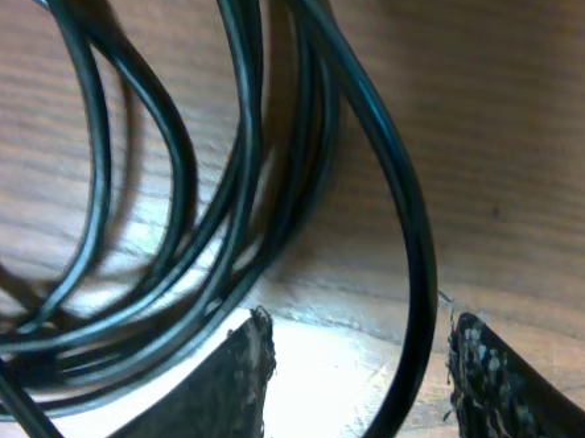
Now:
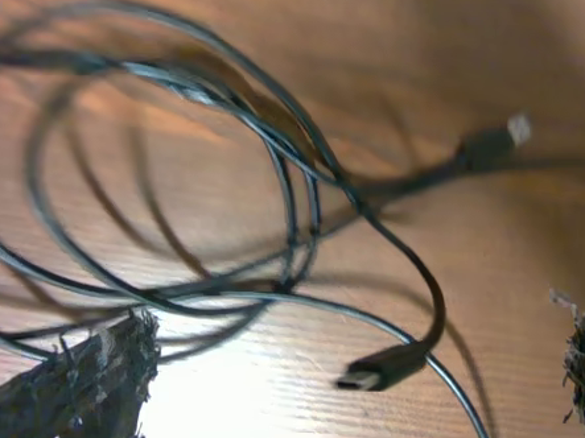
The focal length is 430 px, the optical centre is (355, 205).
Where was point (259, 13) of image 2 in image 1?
out of view
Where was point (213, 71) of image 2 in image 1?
out of view
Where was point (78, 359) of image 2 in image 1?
on the gripper
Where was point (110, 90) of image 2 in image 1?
out of view
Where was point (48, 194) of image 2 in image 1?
out of view
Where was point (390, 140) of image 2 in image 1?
out of view
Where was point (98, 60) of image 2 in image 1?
out of view
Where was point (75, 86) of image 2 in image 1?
out of view
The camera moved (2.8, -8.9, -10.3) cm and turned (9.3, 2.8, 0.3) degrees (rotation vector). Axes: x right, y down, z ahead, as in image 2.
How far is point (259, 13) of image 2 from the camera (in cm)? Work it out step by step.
In image 1: out of view, so can't triangulate
Depth ≈ 22.4 cm
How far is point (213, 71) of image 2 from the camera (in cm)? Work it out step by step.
In image 1: out of view, so can't triangulate
Depth ≈ 22.0 cm
